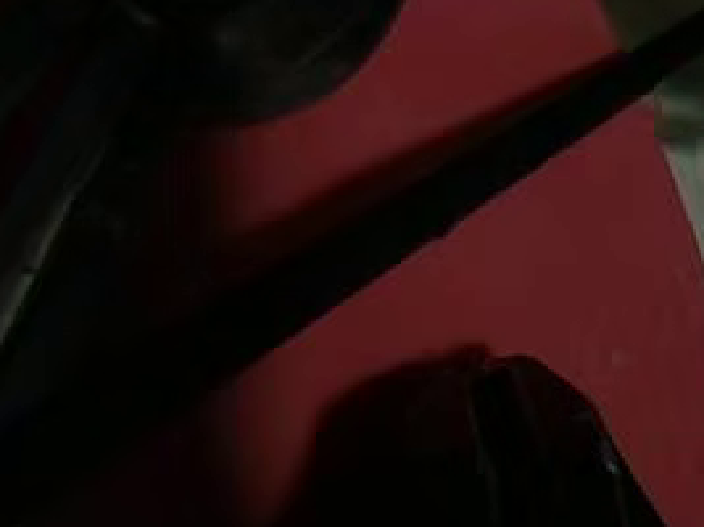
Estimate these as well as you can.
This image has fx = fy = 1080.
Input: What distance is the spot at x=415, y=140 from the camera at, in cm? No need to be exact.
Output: I'd estimate 12 cm.
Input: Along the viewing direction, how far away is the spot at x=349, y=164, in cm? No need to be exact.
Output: The depth is 11 cm.
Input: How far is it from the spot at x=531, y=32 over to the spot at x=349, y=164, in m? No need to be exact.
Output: Estimated: 0.04 m.
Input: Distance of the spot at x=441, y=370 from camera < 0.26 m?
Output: Yep
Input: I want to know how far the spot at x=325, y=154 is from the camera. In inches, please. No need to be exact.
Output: About 4 in from the camera.
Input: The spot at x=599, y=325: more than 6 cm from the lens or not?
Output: Yep
